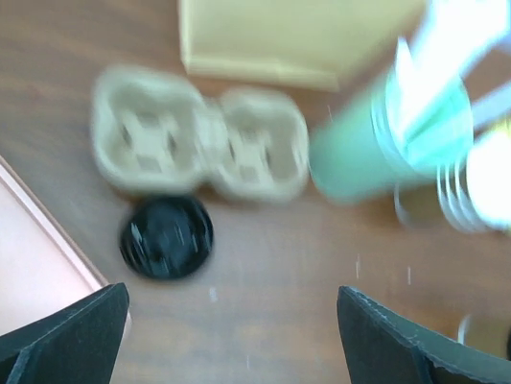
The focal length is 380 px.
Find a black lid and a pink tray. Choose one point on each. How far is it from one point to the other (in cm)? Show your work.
Black lid: pixel (167, 235), depth ≈ 36.8 cm
Pink tray: pixel (27, 271), depth ≈ 35.5 cm
Gap in the image plane ≈ 13.7 cm
Depth gap = 36.8 − 35.5 = 1.3 cm
Distance = √(gap in the image plane² + depth gap²) = √(13.7² + 1.3²) = 13.8 cm
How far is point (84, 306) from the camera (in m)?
0.117
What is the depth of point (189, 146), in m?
0.381
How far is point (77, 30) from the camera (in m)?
0.412
